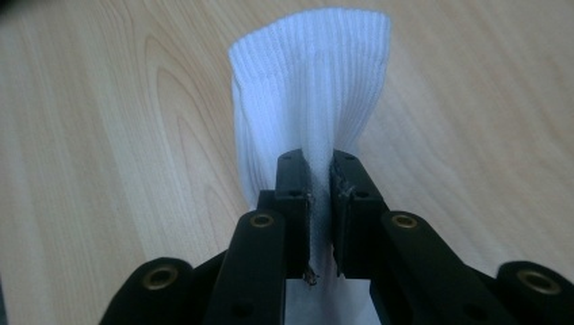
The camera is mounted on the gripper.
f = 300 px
Q: Depth order question: does the surface at (80, 299) come after the white ribbed sock at pixel (318, 75) going away from the camera?
A: yes
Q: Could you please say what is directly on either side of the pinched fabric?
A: A black gripper jaw is on each side of the pinched fabric.
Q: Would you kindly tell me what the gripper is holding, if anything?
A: The gripper is holding a white ribbed sock.
Q: What's the spatial distance between the white ribbed sock at pixel (318, 75) and the surface at (98, 155)? Tell me briefly.
A: Around 15.2 cm.
Q: Based on this photo, what's the distance between the surface at (364, 48) and the surface at (56, 312)? Tell me briefly.
A: About 20.3 cm, straight-line.
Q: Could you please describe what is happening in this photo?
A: A black gripper is pinching a white sock with a ribbed cuff between its two jaws. Behind it is a light surface with a wood-grain pattern.
Q: Tell me the distance from the viewpoint to the surface at (56, 312). Answer in a sentence.
A: The camera is 15.8 cm from the surface at (56, 312).
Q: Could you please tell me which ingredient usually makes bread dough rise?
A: Yeast.
